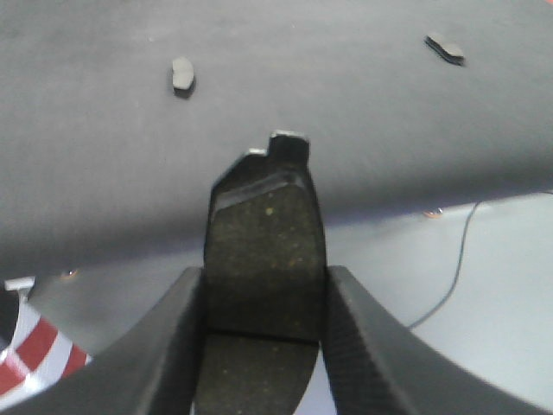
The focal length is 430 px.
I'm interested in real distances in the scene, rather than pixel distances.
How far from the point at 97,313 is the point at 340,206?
3.617 ft

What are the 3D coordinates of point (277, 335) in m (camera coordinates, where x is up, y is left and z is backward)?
(-0.040, -0.004, -0.116)

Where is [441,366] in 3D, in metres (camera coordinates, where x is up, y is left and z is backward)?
(-0.029, -0.029, -0.071)

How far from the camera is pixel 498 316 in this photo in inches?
53.68

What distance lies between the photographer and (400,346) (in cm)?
7.7

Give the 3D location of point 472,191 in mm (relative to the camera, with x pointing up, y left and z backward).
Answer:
(-3, -272, -560)

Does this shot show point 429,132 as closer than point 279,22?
Yes

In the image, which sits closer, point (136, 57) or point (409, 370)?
point (409, 370)

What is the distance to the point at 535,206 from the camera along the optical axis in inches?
67.75

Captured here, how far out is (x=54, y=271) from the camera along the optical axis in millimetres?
482

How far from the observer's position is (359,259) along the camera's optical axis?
5.037 ft

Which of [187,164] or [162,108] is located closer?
[187,164]

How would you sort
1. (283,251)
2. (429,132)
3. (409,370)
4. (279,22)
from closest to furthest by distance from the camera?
(409,370) → (283,251) → (429,132) → (279,22)

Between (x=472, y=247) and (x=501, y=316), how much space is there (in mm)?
284

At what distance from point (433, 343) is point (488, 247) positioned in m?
0.494

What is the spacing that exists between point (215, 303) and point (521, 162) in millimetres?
585

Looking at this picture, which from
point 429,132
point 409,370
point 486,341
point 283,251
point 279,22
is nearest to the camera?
point 409,370

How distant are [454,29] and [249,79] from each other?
0.445 m

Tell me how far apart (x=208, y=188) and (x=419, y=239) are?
4.180 feet

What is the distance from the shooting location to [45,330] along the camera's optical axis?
77.7 cm

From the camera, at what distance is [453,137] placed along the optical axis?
588mm

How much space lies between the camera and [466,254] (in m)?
1.554

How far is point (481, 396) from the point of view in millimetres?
62
